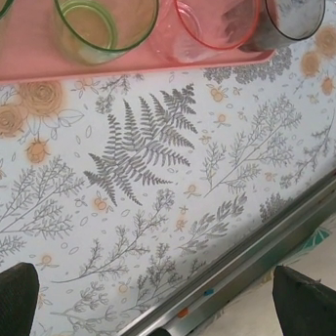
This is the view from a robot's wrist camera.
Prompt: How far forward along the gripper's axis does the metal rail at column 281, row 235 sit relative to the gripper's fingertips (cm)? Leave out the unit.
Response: 22.8

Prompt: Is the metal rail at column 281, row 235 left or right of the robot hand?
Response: right

